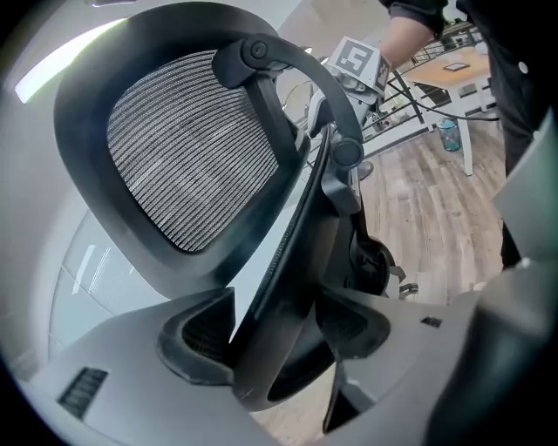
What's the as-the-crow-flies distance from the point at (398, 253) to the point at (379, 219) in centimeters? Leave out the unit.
34.0
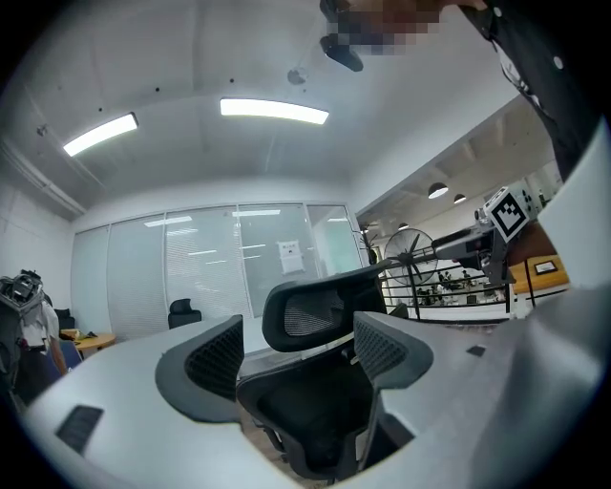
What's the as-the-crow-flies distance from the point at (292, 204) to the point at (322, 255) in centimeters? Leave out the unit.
89.9
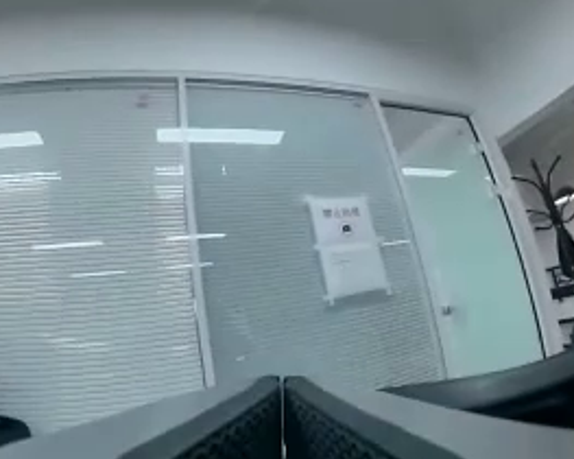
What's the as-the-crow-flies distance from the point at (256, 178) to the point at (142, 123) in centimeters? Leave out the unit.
53.6
